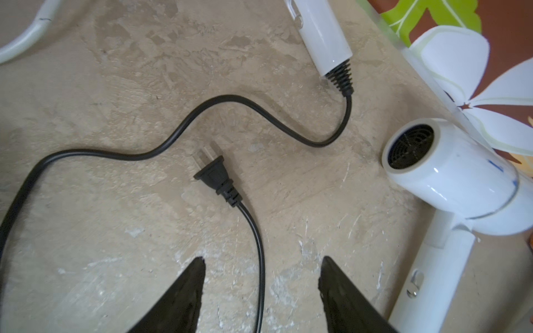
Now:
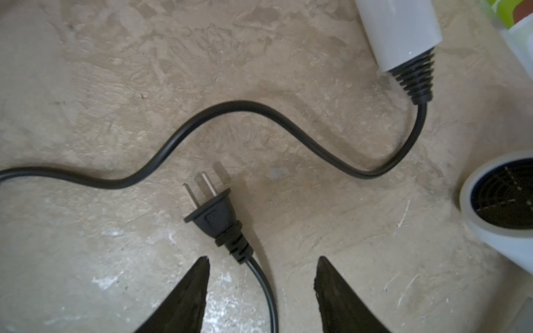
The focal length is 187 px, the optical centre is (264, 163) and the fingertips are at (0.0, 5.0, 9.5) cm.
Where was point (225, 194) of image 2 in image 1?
[220, 159]
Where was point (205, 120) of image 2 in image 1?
[204, 109]
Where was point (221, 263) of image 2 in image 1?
[220, 213]
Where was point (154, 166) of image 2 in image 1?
[168, 143]
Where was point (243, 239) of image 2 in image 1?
[234, 190]
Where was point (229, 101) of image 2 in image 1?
[220, 96]
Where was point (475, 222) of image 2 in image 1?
[390, 171]
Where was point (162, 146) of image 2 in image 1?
[174, 131]
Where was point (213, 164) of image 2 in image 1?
[210, 143]
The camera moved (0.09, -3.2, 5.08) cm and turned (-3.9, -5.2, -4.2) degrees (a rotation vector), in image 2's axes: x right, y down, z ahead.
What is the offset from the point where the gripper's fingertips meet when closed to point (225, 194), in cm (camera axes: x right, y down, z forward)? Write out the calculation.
Match in image 1: (220, 159)
Lens distortion: small
Corrected for the turn = (220, 159) rotated by (3.9, 5.2, 4.2) degrees = (238, 144)
Parallax in y = 144 - 194 = -50 px
Pixels from centre = 144 - 163 = -19 px
Depth = (focal length * move down - pixels from centre * move ahead) / parallax = (187 * (-3.2) - (-19) * 5.08) / (-50) = (-598.4 - (-96.52)) / (-50) = -501.88 / (-50) = 10.0 cm
Right of the camera = (x - centre x) * depth / focal length = (225 - 264) * 10.0 / 187 = -2.1 cm
Down from the camera = (y - centre y) * depth / focal length = (194 - 163) * 10.0 / 187 = 1.7 cm
Offset = (right, down, depth) - fingertips = (-2.1, 1.7, 10.0) - (0.0, 5.0, 9.5) = (-2.1, -3.3, 0.5) cm
Between the fingers? no
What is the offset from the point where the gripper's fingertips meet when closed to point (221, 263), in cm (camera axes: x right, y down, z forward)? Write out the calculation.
Match in image 1: (220, 213)
Lens distortion: small
Corrected for the turn = (220, 213) rotated by (3.9, 5.2, 4.2) degrees = (235, 196)
Parallax in y = 196 - 263 = -67 px
Pixels from centre = 196 - 163 = 33 px
Depth = (focal length * move down - pixels from centre * move ahead) / parallax = (187 * (-3.2) - 33 * 5.08) / (-67) = (-598.4 - 167.64) / (-67) = -766.04 / (-67) = 11.4 cm
Right of the camera: about -2.6 cm
Down from the camera: about 5.7 cm
Offset = (right, down, depth) - fingertips = (-2.6, 5.7, 11.4) - (0.0, 5.0, 9.5) = (-2.6, 0.7, 1.9) cm
Between the fingers? maybe
